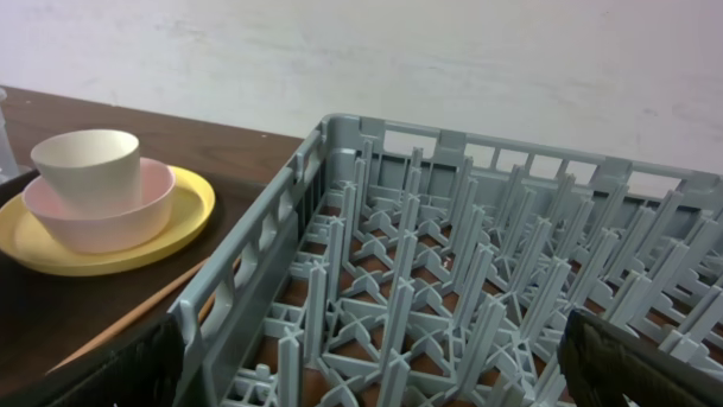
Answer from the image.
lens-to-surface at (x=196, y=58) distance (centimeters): 60
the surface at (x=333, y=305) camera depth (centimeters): 31
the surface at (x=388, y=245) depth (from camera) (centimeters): 39
